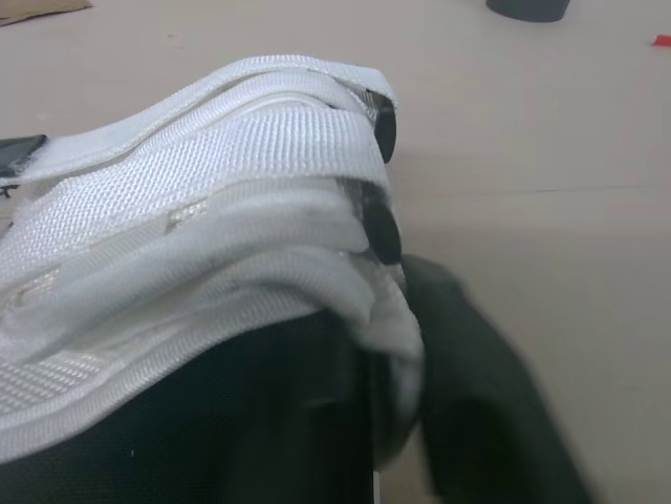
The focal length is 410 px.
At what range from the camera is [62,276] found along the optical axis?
67 millimetres

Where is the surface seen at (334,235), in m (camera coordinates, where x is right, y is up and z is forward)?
(-0.001, 0.002, 0.063)

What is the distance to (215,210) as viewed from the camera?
62mm

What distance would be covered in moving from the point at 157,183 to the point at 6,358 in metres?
0.04

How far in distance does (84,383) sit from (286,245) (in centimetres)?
4.3

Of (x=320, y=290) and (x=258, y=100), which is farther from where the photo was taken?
(x=258, y=100)

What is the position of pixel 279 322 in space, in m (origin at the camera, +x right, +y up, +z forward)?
(-0.009, -0.011, 0.060)

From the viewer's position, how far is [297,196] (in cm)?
6.1

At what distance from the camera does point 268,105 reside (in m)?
0.08

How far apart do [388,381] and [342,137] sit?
0.129ft

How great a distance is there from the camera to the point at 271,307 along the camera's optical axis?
0.06 m

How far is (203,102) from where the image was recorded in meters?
0.10

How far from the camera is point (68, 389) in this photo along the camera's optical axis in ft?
0.23

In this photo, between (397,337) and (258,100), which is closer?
(397,337)

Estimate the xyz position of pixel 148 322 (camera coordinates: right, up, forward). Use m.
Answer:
(-0.031, -0.012, 0.066)

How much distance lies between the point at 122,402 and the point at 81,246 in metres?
0.03

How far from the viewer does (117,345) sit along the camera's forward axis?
0.07m

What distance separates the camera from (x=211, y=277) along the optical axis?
6.2 centimetres

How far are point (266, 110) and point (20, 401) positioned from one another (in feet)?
0.21
